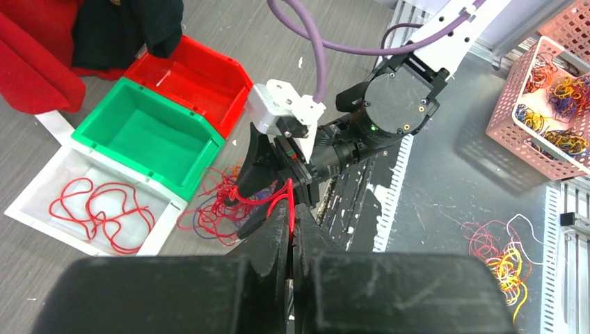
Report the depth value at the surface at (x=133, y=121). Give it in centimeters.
About 52.3 cm

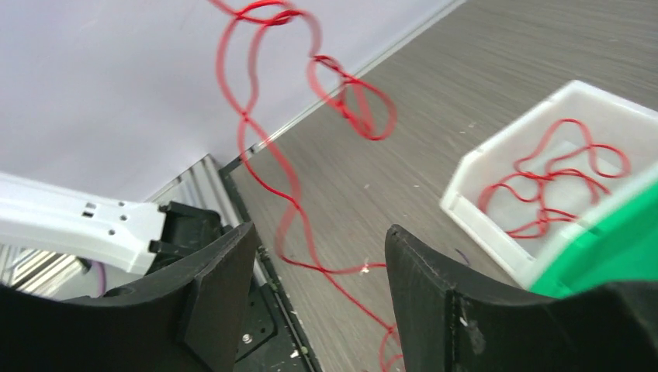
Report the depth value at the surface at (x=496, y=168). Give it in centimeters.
About 36.0 cm

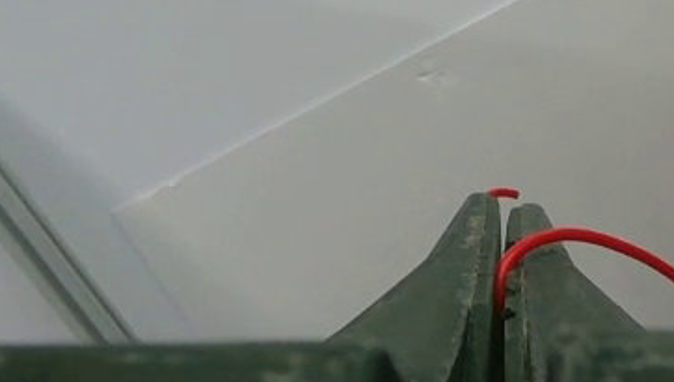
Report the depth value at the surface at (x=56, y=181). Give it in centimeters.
About 75.6 cm

